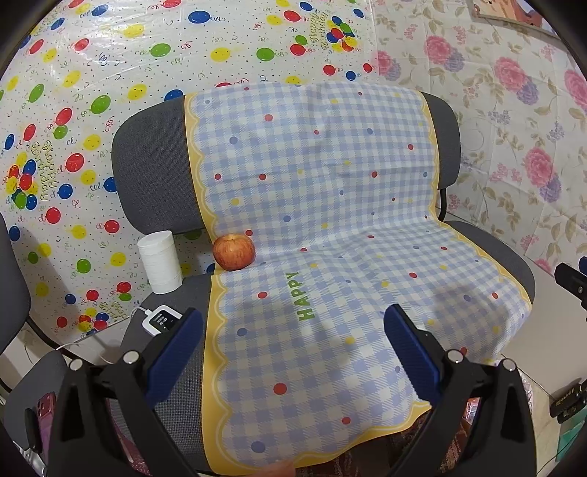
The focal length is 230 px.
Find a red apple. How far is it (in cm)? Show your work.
Pixel: (233, 250)
Edge pixels: (213, 255), (254, 247)
Apparent size = √((254 − 213)² + (255 − 247)²) = 42 px
True size ≈ 8.0 cm
Distance from the camera = focal length × true size ÷ apparent size = 230 × 8.0 ÷ 42 = 43.8 cm
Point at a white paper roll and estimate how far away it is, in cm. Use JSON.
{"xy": [157, 250], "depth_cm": 35.1}
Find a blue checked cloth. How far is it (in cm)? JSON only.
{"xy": [327, 173], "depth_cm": 43.8}
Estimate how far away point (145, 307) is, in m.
0.347
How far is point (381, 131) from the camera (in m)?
0.430
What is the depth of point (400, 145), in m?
0.447
